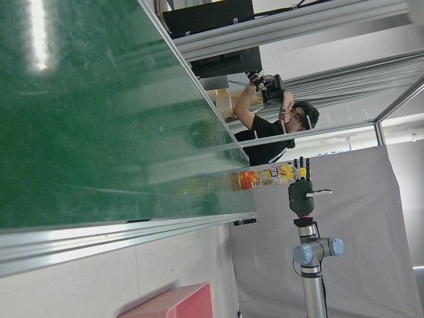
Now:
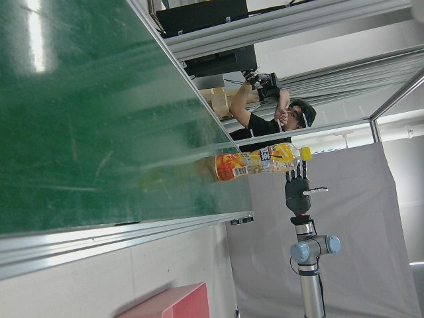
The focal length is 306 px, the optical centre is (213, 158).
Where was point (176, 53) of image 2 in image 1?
[183, 54]
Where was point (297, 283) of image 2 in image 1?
[300, 285]
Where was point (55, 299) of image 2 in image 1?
[62, 296]
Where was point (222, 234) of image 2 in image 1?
[225, 235]
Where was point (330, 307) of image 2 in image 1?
[332, 310]
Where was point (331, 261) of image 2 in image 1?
[334, 263]
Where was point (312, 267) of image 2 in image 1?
[315, 270]
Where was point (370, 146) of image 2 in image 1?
[374, 148]
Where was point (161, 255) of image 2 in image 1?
[165, 255]
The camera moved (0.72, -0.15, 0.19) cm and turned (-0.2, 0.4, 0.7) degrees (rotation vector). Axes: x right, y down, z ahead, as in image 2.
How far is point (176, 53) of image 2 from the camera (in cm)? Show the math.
In image 1: (183, 54)
Lens distortion: small
Without the rotation = (183, 54) rotated by (0.2, -0.4, -0.7) degrees = (180, 53)
Shift in x = 180 - 176 = 4 px, too small to triangulate
Estimated depth ≈ 79.9 cm
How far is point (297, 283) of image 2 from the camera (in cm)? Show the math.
In image 1: (300, 285)
Lens distortion: small
Without the rotation = (300, 285) rotated by (0.2, -0.4, -0.7) degrees = (299, 282)
Shift in x = 299 - 297 = 2 px, too small to triangulate
Estimated depth ≈ 164.9 cm
